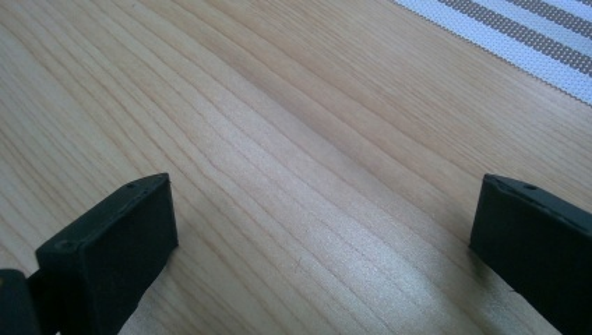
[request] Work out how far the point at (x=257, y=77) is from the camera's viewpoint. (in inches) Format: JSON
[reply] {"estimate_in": 5.0}
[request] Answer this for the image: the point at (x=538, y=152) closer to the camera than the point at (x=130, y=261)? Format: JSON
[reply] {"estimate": false}
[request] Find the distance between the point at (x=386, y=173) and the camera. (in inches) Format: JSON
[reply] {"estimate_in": 4.2}
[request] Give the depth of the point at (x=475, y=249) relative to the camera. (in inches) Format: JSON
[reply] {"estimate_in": 3.7}
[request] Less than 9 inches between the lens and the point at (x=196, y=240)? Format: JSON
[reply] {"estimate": true}
